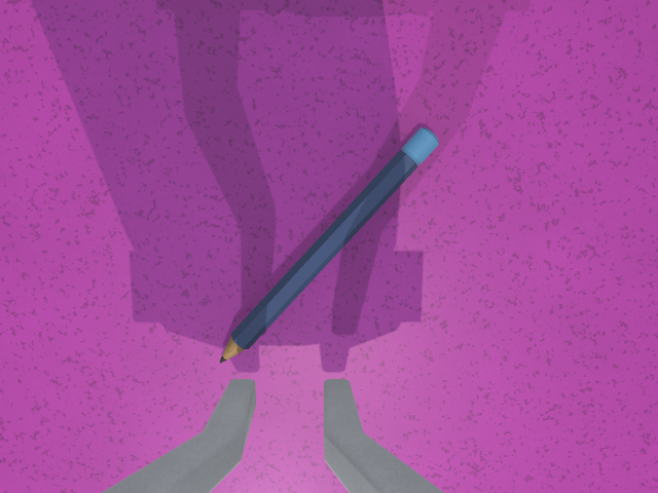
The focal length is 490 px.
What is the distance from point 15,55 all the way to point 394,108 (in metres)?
0.12

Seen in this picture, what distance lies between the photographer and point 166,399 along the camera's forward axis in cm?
16.7

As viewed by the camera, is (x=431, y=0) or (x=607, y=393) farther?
(x=607, y=393)

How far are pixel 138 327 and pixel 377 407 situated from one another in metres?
0.09

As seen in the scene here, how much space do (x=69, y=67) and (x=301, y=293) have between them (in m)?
0.10

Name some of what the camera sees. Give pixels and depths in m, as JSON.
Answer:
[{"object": "pencil", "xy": [331, 241], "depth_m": 0.153}]

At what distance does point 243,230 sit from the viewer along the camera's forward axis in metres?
0.16

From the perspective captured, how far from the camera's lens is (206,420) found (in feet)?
0.55

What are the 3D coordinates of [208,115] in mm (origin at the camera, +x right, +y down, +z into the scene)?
(-38, -41, 153)

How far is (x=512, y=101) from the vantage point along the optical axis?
155 mm

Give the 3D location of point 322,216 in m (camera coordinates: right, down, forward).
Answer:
(-0.002, -0.010, 0.159)

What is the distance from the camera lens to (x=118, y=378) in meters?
0.17

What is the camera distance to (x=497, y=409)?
0.560 ft

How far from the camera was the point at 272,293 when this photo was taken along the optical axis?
0.16 m

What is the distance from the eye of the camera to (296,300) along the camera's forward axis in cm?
16.3
